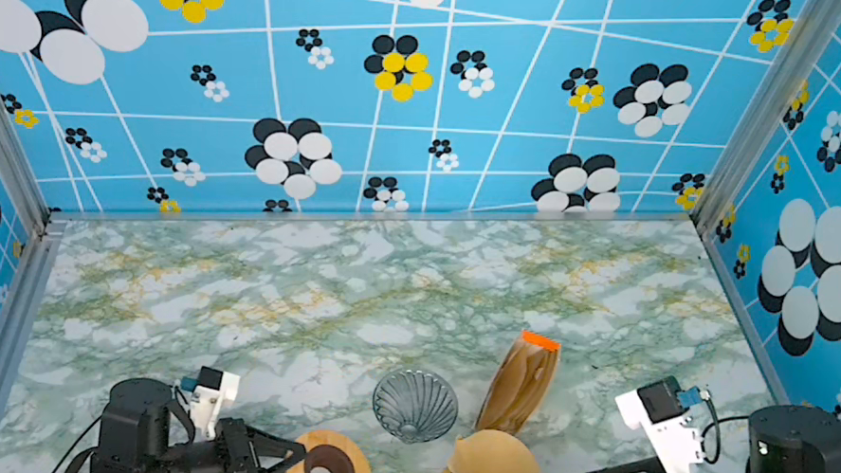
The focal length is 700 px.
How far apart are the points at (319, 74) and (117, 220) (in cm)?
44.5
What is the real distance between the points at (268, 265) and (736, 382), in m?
0.733
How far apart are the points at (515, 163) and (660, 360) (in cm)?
39.3
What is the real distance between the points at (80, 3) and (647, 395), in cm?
86.7
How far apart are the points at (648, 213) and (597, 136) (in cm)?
20.7
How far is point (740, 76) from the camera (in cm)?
104.8
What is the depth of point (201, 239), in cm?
119.6
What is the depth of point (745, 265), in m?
1.166
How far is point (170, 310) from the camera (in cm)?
110.6
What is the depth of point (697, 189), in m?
1.220
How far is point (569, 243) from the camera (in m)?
1.196
